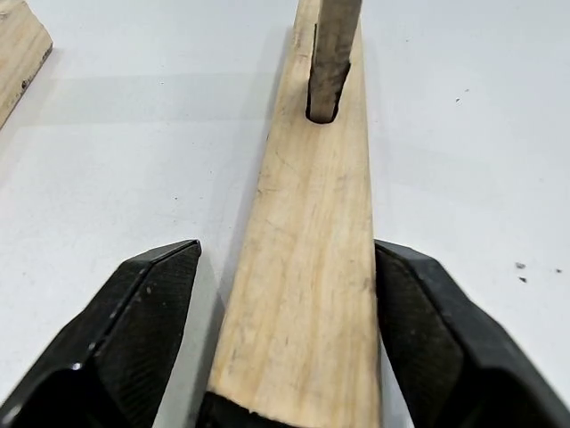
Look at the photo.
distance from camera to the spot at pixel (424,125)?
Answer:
Somewhere near 13.0 centimeters.
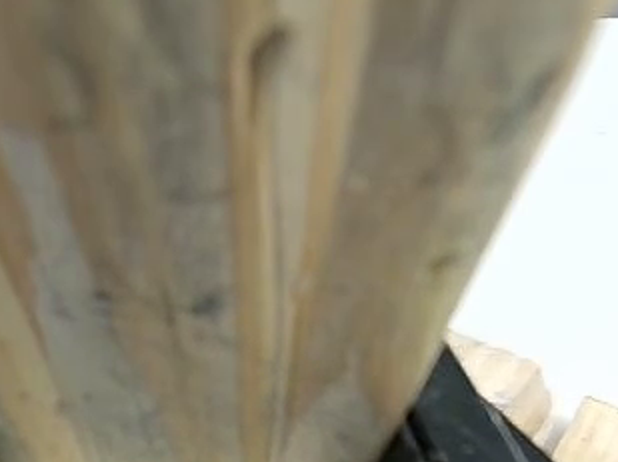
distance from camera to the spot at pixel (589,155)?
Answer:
Somewhere near 33.8 centimeters.
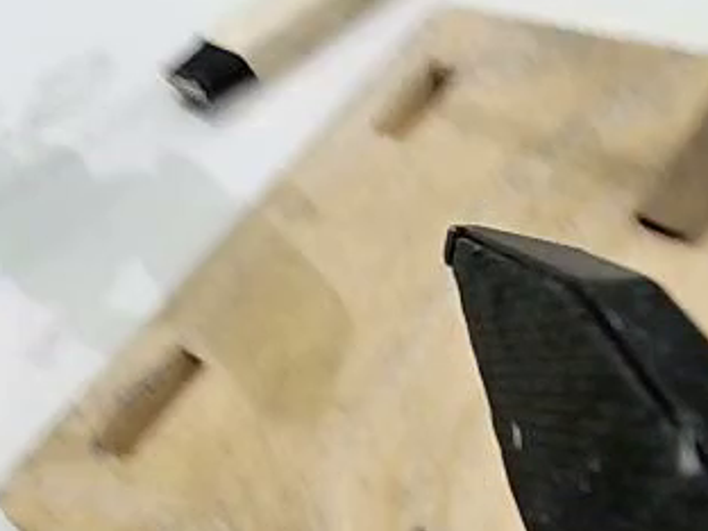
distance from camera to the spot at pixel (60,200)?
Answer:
Somewhere near 30.3 centimeters.
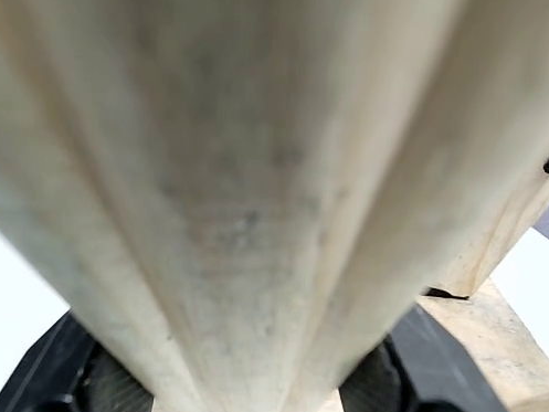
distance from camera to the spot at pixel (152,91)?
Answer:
Somewhere near 3.3 centimeters.
